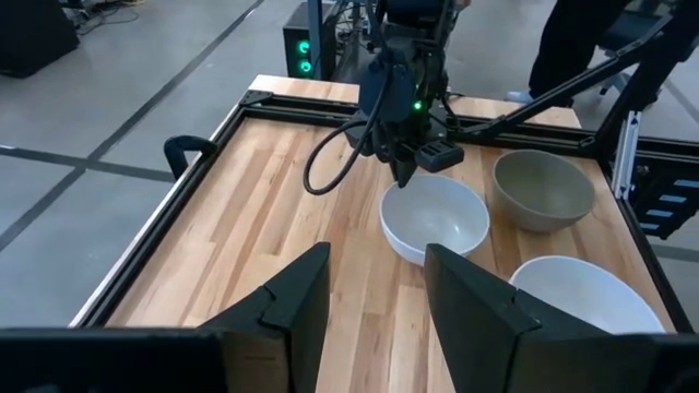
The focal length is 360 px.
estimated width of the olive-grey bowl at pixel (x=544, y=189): 151 mm
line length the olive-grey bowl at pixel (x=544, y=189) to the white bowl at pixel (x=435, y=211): 198 mm
